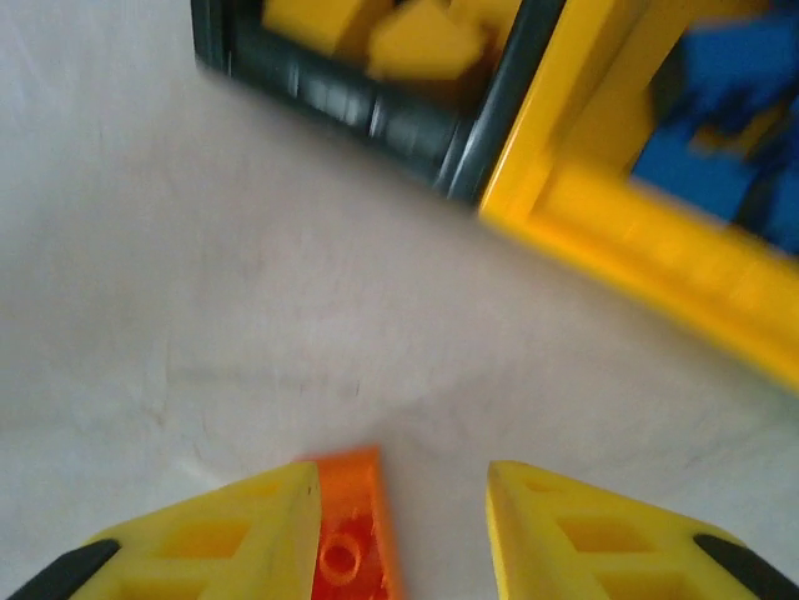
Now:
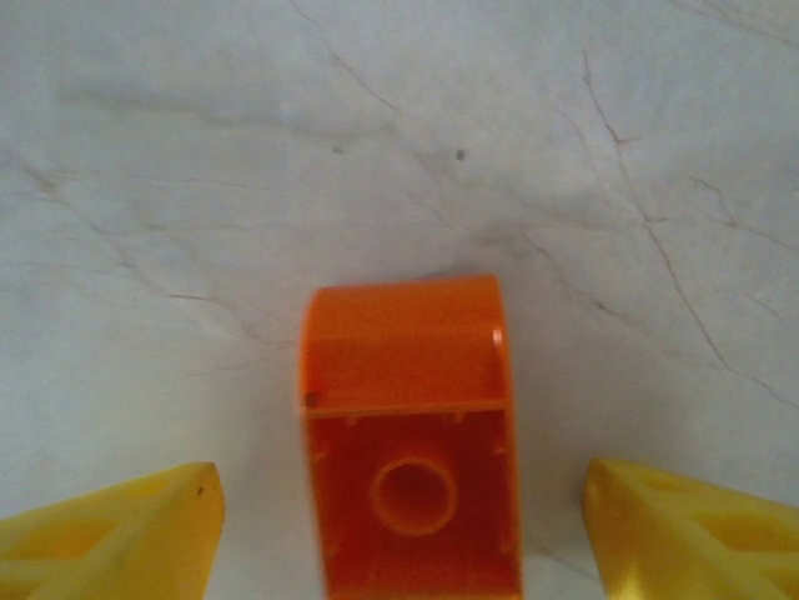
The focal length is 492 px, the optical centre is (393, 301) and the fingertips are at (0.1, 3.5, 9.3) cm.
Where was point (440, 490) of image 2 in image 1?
[349, 556]
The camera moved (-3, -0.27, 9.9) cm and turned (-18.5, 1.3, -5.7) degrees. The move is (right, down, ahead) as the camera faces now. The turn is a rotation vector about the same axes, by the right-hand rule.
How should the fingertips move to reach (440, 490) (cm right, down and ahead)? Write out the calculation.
Same point in image 1: (349, 556)
Lens distortion: small
Without the rotation = (349, 556) rotated by (18.5, -1.3, 5.7) degrees = (327, 373)
Parallax in y = 373 - 490 = -117 px
Pixels from centre = 373 - 301 = 72 px
Depth = (focal length * move down - pixels from centre * move ahead) / parallax = (492 * (-0.27) - 72 * 9.9) / (-117) = (-132.84 - 712.8) / (-117) = -845.64 / (-117) = 7.2 cm
Right of the camera = (x - centre x) * depth / focal length = (440 - 393) * 7.2 / 492 = 0.7 cm
Down from the camera = (y - centre y) * depth / focal length = (490 - 301) * 7.2 / 492 = 2.8 cm
From the fingertips = (right, down, depth) - fingertips = (0.7, 2.8, 7.2) - (0.1, 3.5, 9.3) = (0.6, -0.7, -2.1) cm
If I closed now, would that point be between the fingertips? maybe
